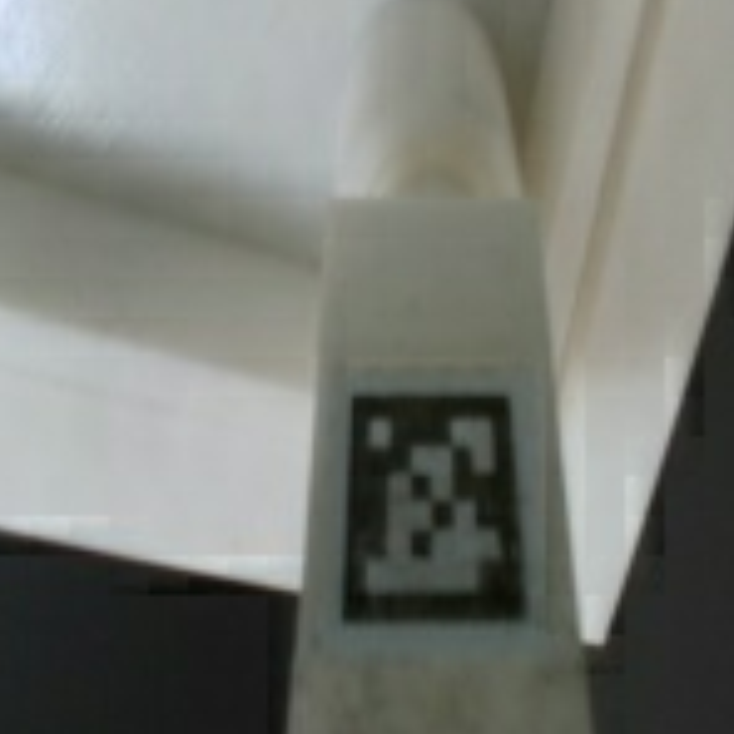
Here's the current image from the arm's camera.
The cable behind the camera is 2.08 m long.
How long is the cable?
2.08 m
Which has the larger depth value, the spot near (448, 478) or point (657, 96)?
point (657, 96)
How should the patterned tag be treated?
Keep it clean and uncovered.
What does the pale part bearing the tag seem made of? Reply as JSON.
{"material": "plastic"}
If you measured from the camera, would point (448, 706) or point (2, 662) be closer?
point (448, 706)
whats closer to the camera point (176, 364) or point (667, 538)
point (176, 364)
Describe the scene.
A pale, narrow part with a black-and-white square-patterned tag reaches up from the bottom of a blurry close-up. Behind it are large white surfaces with raised edges, shaded in places. Dark areas fill the lower left and the right side.
